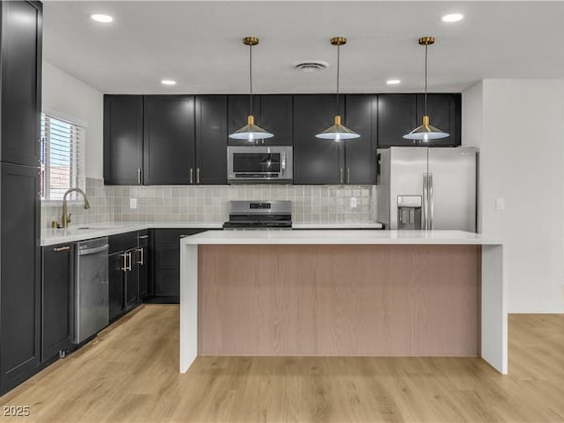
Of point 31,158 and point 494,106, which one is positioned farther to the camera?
point 494,106

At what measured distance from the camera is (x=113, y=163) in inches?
214

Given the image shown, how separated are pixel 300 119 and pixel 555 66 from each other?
2.62 meters

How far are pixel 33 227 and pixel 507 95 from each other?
4510 millimetres

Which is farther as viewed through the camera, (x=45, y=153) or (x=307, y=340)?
(x=45, y=153)

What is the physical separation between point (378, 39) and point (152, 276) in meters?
3.46

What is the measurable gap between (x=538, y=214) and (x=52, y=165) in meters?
4.90

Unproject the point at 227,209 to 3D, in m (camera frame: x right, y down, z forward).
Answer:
(-0.68, -0.03, 5.66)

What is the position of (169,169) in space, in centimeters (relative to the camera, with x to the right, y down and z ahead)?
(-135, -51, 541)

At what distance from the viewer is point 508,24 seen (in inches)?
126

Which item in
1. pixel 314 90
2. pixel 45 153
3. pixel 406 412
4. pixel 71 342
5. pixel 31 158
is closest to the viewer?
pixel 406 412

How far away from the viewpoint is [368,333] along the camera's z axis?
3.29 meters

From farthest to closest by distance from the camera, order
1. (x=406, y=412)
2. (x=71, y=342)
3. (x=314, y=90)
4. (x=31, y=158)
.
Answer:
1. (x=314, y=90)
2. (x=71, y=342)
3. (x=31, y=158)
4. (x=406, y=412)

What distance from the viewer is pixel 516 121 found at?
4663 millimetres

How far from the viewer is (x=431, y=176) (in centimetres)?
472

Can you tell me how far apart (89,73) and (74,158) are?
885mm

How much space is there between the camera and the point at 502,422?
7.41ft

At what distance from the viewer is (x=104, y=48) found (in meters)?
3.77

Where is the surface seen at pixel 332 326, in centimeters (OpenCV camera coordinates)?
(37, 84, 329)

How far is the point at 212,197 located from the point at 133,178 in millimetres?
968

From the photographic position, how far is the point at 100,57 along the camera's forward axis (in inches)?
157

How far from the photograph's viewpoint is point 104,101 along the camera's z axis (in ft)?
17.7

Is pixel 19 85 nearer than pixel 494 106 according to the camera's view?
Yes
